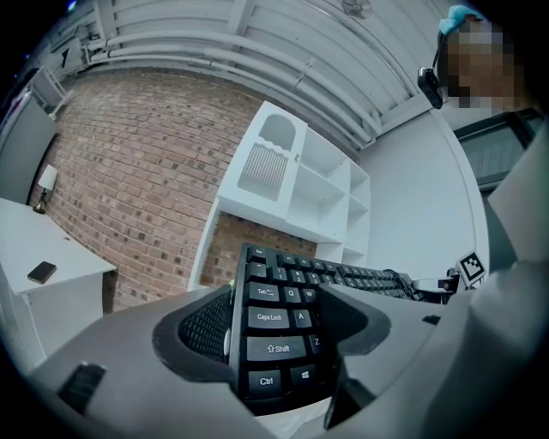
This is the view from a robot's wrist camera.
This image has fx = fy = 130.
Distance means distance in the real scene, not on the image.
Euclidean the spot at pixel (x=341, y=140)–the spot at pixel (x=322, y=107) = 52.2 cm.
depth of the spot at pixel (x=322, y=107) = 104.3 cm.
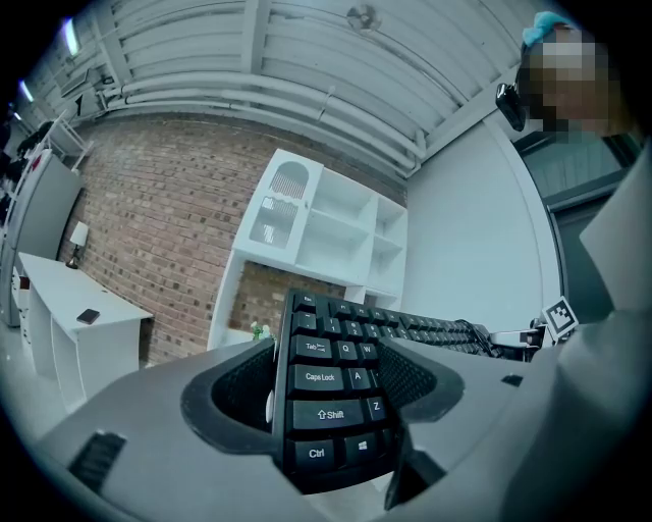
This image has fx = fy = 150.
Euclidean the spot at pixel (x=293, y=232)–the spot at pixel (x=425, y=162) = 172.3 cm.
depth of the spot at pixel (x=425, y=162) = 136.7 cm.
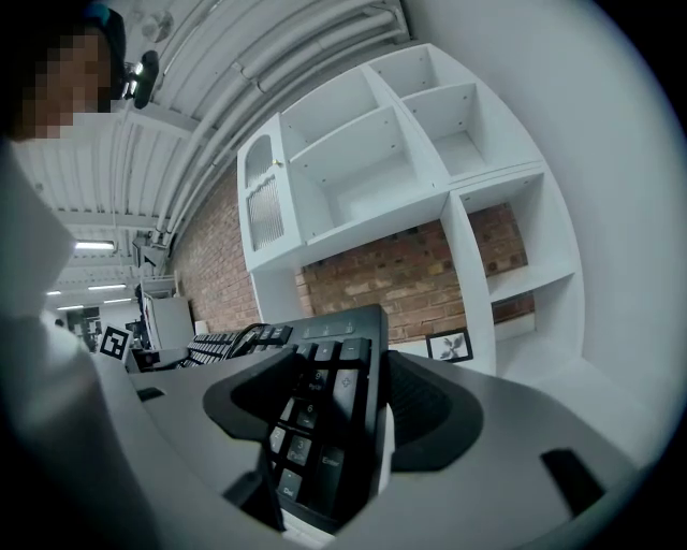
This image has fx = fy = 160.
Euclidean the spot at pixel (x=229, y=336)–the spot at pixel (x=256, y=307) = 106.4 cm.
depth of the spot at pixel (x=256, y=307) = 107.6 cm.
